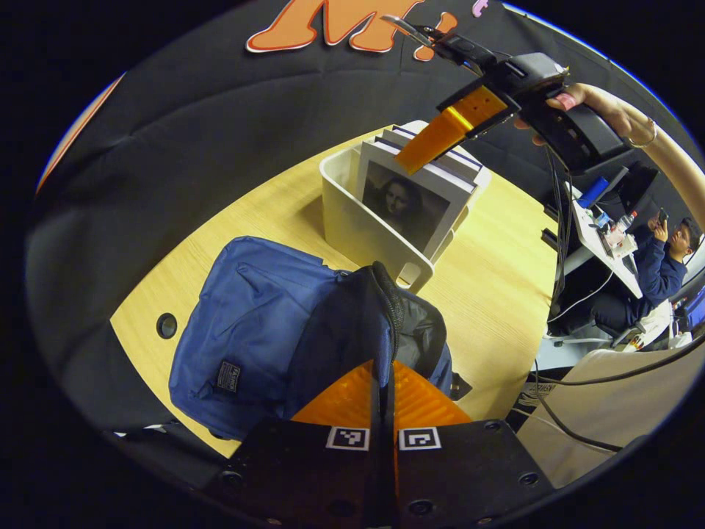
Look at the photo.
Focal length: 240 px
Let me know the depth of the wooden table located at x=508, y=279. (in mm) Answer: 482 millimeters from the camera.
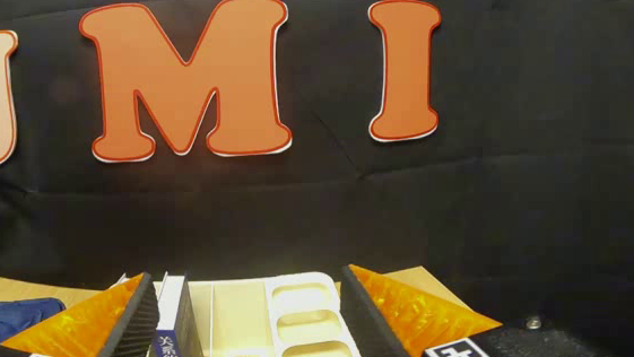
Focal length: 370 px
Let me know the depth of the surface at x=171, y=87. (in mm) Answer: 564 millimeters from the camera.
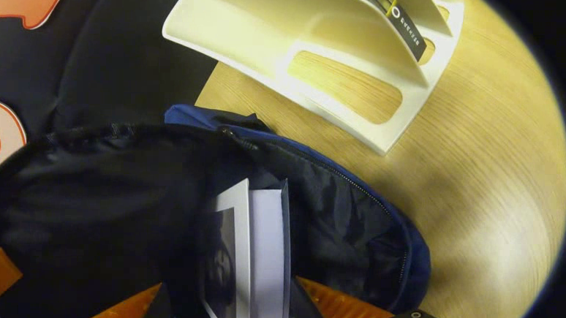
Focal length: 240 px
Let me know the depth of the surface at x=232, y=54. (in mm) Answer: 264 millimeters from the camera.
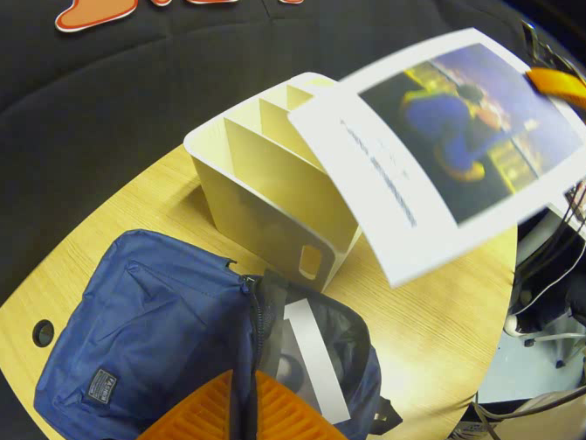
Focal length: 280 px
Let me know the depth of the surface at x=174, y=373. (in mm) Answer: 241 millimeters from the camera.
